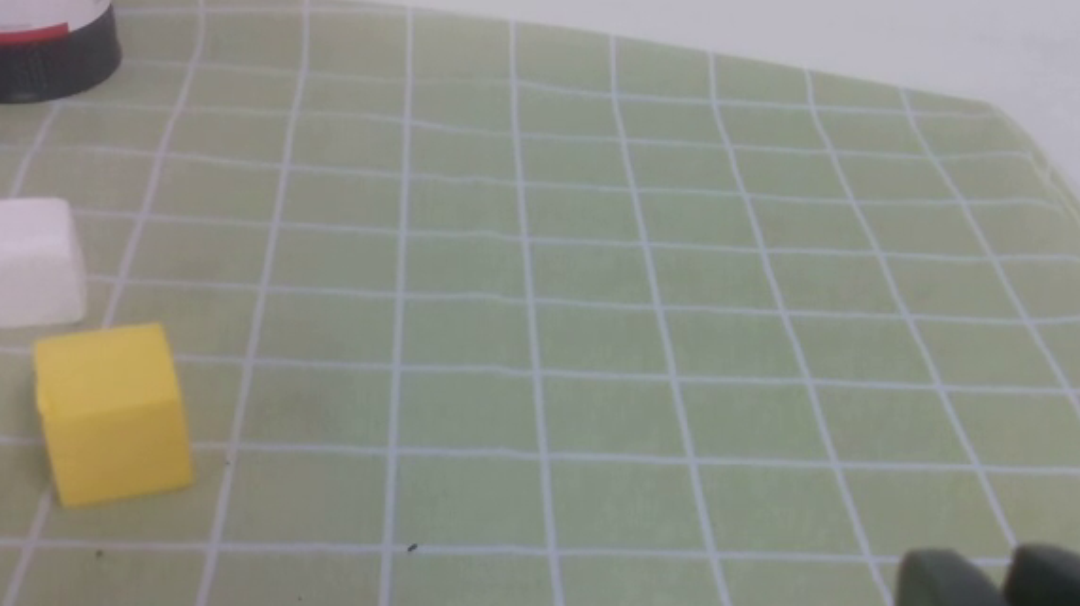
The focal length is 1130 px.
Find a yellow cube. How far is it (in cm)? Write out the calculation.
Pixel: (110, 404)
Endpoints: (96, 331), (126, 494)
Size in the image = √((126 - 96)² + (494 - 331)²) = 166 px
Physical size ≈ 4.8 cm
Distance = focal length × physical size / size in the image = 1130 × 4.8 / 166 = 32.7 cm
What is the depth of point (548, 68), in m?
0.569
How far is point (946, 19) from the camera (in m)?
0.580
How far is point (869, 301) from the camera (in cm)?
45.8
